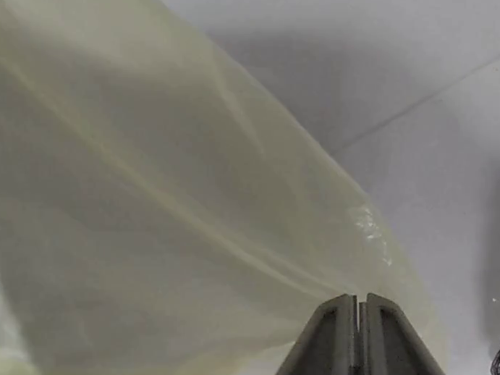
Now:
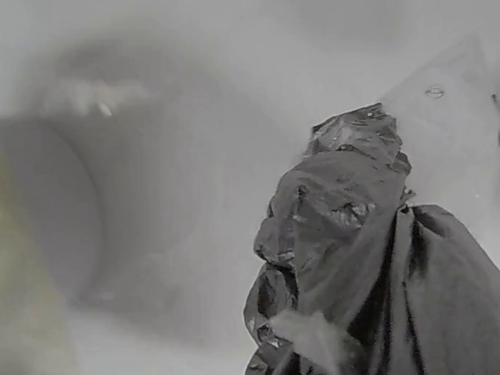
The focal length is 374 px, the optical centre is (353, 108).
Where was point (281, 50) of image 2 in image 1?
out of view
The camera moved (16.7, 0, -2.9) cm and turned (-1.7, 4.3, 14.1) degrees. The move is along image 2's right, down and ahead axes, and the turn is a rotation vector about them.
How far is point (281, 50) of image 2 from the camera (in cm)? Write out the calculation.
In image 1: out of view, so can't triangulate
Depth ≈ 30.4 cm
